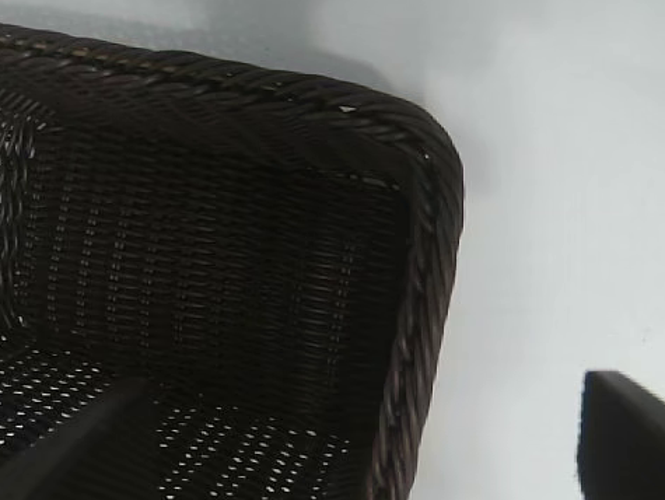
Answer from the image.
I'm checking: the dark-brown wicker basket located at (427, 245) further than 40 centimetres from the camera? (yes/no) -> No.
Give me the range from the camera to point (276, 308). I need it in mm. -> It's about 358 millimetres away.
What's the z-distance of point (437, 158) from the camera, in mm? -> Roughly 228 millimetres.
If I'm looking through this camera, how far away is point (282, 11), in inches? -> Point (282, 11) sits about 14 inches away.
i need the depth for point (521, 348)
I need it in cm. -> Somewhere near 33 centimetres.
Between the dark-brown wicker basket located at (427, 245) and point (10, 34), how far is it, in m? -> Close to 0.19 metres.
